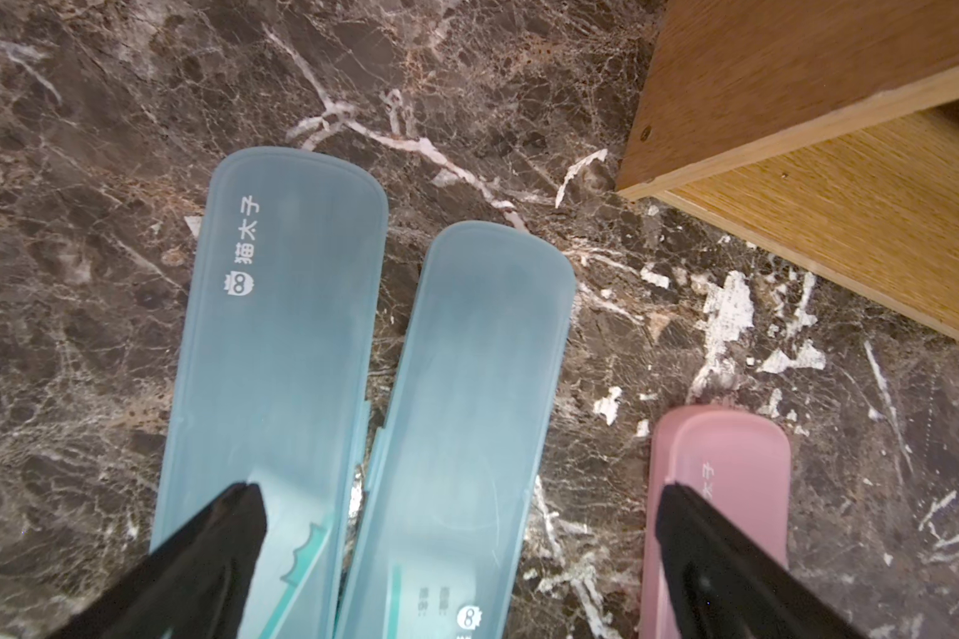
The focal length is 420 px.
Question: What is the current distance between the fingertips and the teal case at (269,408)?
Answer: 113 mm

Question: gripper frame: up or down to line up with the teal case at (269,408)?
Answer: down

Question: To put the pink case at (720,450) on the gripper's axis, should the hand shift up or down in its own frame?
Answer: down

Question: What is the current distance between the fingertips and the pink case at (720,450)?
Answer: 183 mm

